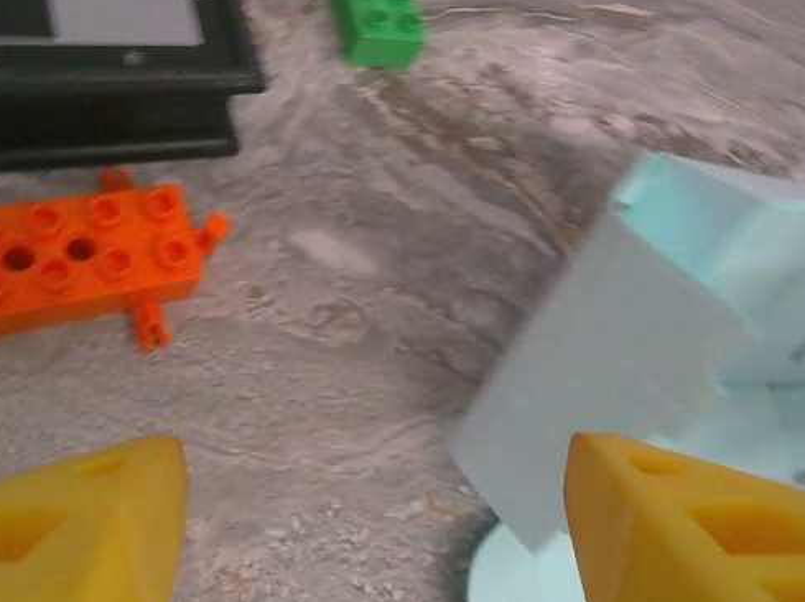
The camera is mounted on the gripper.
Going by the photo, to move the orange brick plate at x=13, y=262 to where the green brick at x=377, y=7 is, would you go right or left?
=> Right.
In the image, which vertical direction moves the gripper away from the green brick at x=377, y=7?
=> Down.
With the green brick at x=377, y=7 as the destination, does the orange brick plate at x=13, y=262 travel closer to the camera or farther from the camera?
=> Farther.
